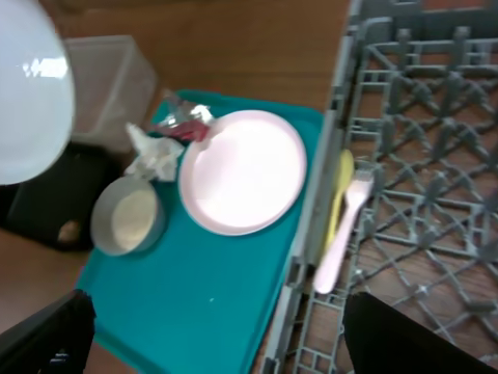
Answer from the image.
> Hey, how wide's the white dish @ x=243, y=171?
7.4 in
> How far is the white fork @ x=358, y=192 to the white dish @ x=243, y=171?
6.5 in
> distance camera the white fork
15.1 in
